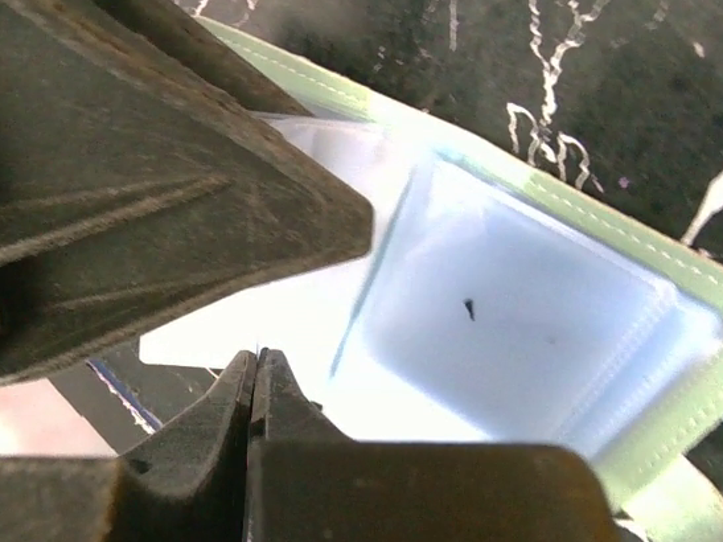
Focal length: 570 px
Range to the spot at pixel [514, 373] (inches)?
Roughly 5.6 inches
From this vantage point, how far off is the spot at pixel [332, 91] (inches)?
Roughly 6.2 inches
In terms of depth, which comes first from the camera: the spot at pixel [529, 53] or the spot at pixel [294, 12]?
The spot at pixel [529, 53]
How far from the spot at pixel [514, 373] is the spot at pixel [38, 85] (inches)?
Roughly 4.6 inches
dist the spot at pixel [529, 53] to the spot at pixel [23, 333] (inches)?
Roughly 4.6 inches
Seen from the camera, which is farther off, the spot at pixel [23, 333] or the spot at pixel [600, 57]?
The spot at pixel [600, 57]
